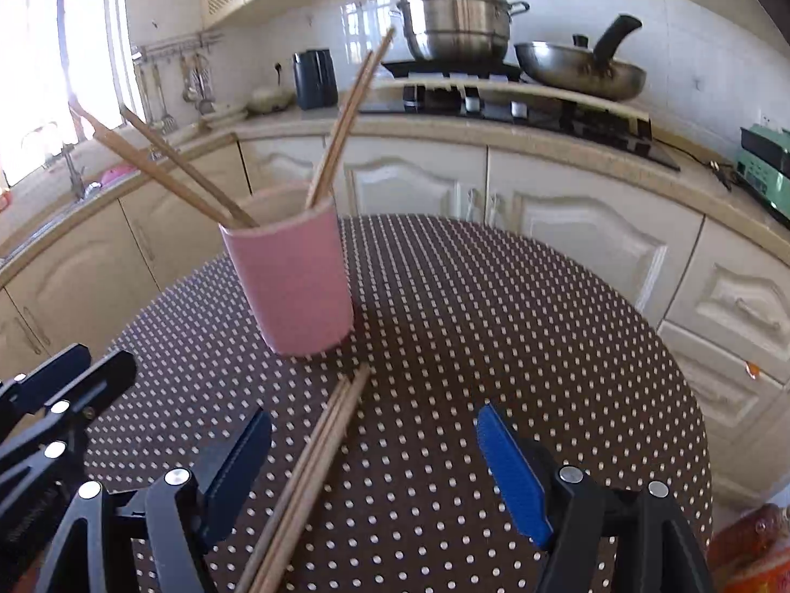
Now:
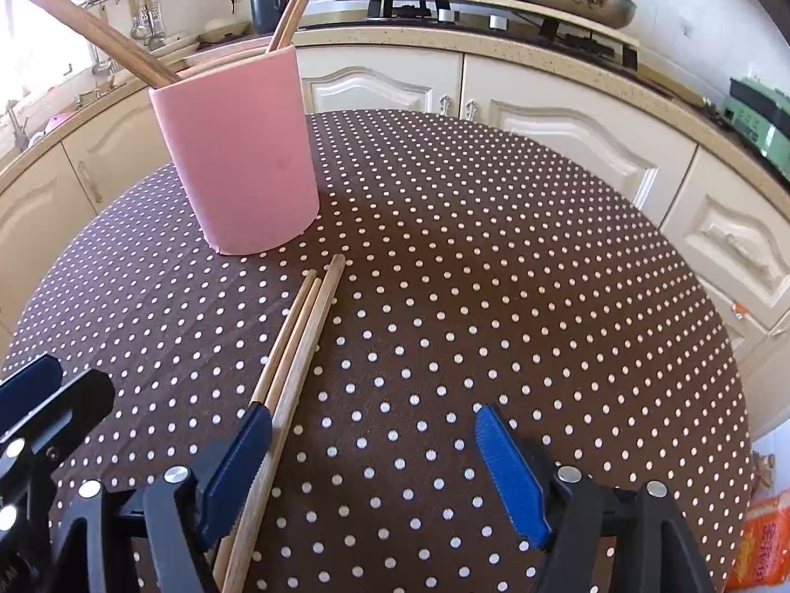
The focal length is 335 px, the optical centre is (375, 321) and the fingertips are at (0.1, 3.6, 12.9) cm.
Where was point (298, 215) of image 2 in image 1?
[336, 329]
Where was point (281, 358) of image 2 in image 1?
[319, 439]
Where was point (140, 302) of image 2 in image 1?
[208, 381]
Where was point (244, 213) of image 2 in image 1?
[294, 328]
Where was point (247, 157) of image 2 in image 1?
[297, 292]
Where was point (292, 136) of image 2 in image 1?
[332, 274]
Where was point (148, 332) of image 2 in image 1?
[218, 408]
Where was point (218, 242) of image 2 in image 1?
[274, 345]
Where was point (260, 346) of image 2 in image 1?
[305, 429]
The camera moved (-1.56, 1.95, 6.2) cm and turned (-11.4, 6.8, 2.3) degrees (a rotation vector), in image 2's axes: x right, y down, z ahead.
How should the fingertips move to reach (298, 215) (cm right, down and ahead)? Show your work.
Same point in image 1: (336, 329)
Lens distortion: too large to triangulate
Depth by eye ≈ 18.5 cm
Right of the camera ≈ -4.5 cm
Down from the camera ≈ -6.2 cm
From the fingertips = (right, down, depth) - fingertips = (-4.5, -6.2, 18.5) - (0.1, 3.6, 12.9) = (-4.6, -9.8, 5.6) cm
Between the fingers? no
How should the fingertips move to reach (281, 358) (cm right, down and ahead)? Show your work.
Same point in image 1: (319, 439)
Lens distortion: too large to triangulate
Depth by eye ≈ 13.9 cm
Right of the camera = (x - centre x) · depth / focal length = (281 - 375) · 13.9 / 335 = -3.9 cm
Down from the camera = (y - centre y) · depth / focal length = (358 - 321) · 13.9 / 335 = 1.5 cm
From the fingertips = (right, down, depth) - fingertips = (-3.9, 1.5, 13.9) - (0.1, 3.6, 12.9) = (-4.0, -2.1, 1.0) cm
Between the fingers? maybe
